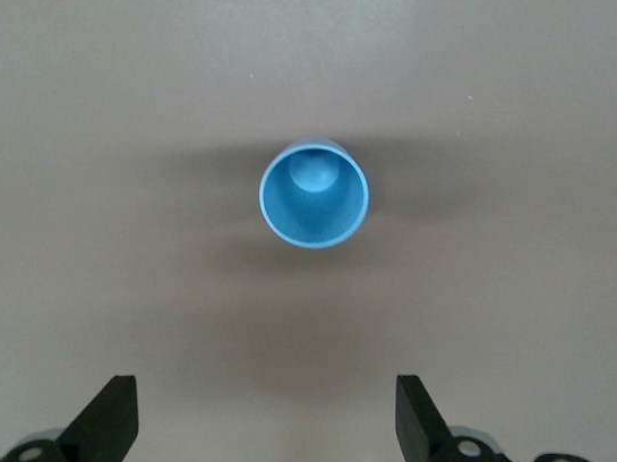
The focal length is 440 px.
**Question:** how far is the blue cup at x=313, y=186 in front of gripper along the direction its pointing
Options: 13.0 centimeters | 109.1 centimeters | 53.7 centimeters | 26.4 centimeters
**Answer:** 26.4 centimeters

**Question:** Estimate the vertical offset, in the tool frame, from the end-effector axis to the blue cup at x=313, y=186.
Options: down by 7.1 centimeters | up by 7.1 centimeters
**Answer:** up by 7.1 centimeters

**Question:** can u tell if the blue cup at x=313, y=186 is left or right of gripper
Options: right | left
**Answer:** right

